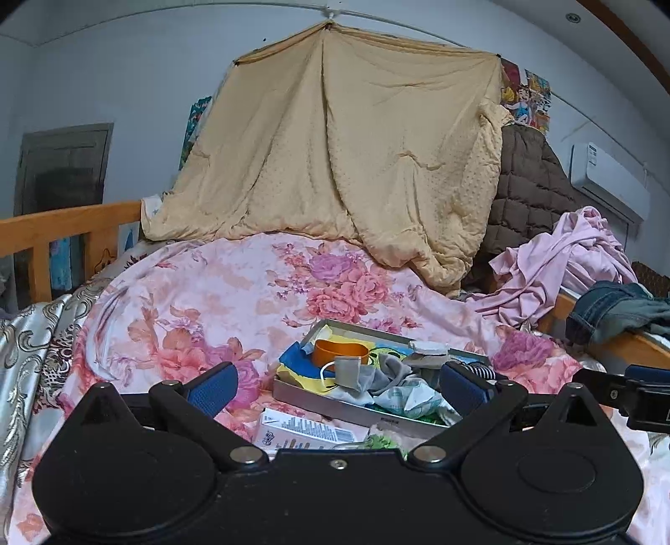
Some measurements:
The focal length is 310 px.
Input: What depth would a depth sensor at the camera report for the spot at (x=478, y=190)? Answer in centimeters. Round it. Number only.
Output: 90
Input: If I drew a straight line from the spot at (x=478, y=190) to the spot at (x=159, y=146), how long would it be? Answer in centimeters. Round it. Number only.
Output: 141
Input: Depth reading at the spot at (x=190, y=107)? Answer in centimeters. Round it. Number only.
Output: 119
